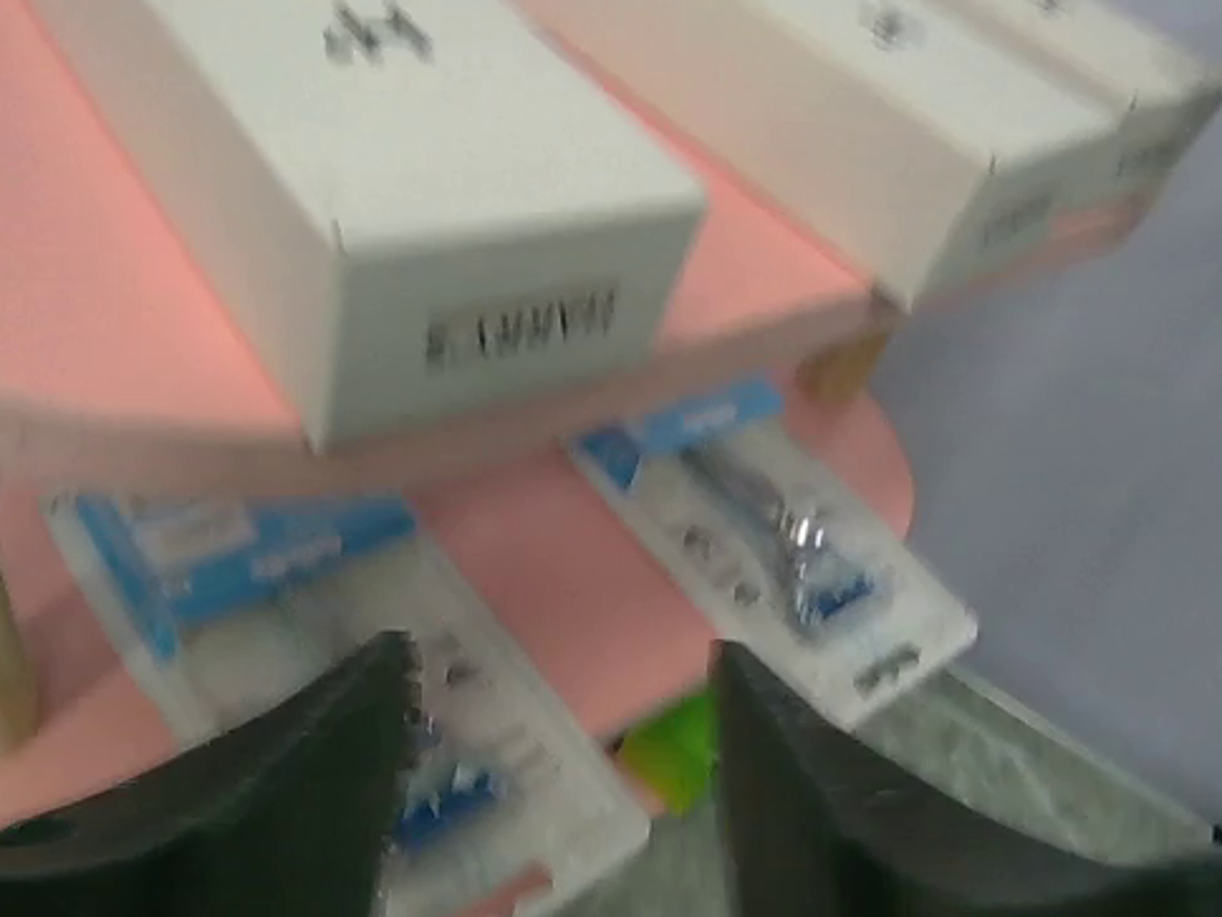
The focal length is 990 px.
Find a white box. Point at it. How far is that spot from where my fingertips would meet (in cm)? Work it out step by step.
Where the fingertips would meet: pixel (560, 659), depth: about 14.9 cm
White box: pixel (433, 221), depth: about 11.4 cm
Forward = object depth - fingertip depth = 11.4 - 14.9 = -3.5 cm
Right of the fingertips: about -1.3 cm
Down from the fingertips: about -5.5 cm
Distance = sqrt(forward^2 + right^2 + down^2) = sqrt((-3.5)^2 + (-1.3)^2 + (-5.5)^2) = 6.6 cm
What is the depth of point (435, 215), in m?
0.12
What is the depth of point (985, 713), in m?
0.63
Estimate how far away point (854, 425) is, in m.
0.45
